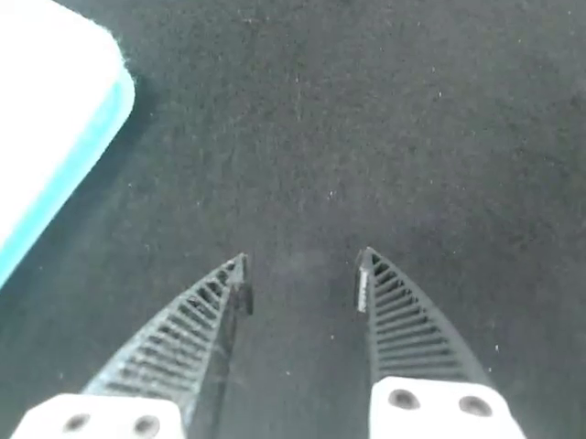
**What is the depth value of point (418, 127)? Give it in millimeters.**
197 mm.

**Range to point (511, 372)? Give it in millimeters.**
171 mm.

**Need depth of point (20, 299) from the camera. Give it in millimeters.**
178 mm.

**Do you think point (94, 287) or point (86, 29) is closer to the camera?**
Point (94, 287).

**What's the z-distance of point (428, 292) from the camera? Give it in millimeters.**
179 mm.

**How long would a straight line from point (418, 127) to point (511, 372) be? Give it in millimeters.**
114 mm.

